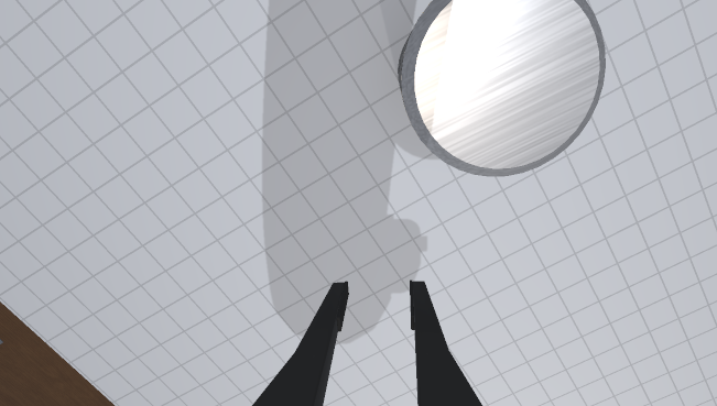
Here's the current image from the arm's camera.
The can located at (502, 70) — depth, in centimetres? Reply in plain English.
In this image, the depth of the can located at (502, 70) is roughly 10.9 cm.
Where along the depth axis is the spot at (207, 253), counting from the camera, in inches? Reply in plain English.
The spot at (207, 253) sits 11.2 in from the camera.
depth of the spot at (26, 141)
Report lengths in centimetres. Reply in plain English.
Relative to the camera, the spot at (26, 141) sits at a depth of 26.7 cm.
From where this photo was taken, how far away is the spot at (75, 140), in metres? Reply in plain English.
Measured from the camera, the spot at (75, 140) is 0.263 m away.
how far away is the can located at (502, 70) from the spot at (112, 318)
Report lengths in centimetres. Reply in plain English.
The estimated distance from the can located at (502, 70) to the spot at (112, 318) is 33.3 cm.
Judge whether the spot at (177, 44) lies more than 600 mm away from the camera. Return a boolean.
False
